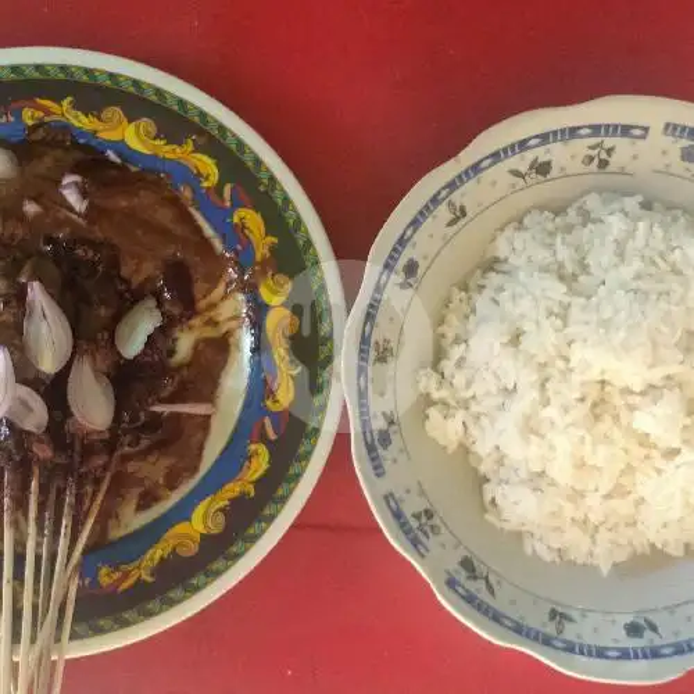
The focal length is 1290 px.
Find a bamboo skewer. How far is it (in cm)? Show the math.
Location: (46, 555)
Endpoints: (38, 630), (53, 480)
Apparent span = sqrt((53 - 38)**2 + (630 - 480)**2) = 151 px
Actual span ~ 5.2 cm
Depth = focal length * actual span / apparent span = 1290 * 5.2 / 151 = 44.4 cm
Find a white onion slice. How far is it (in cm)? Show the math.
Location: (46, 331)
Endpoints: (35, 282), (54, 372)
Apparent span = sqrt((54 - 35)**2 + (372 - 282)**2) = 92 px
Actual span ~ 3.1 cm
Depth = focal length * actual span / apparent span = 1290 * 3.1 / 92 = 43.5 cm
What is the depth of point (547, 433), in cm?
42.2
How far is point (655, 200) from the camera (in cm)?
43.8
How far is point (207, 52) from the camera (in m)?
0.469
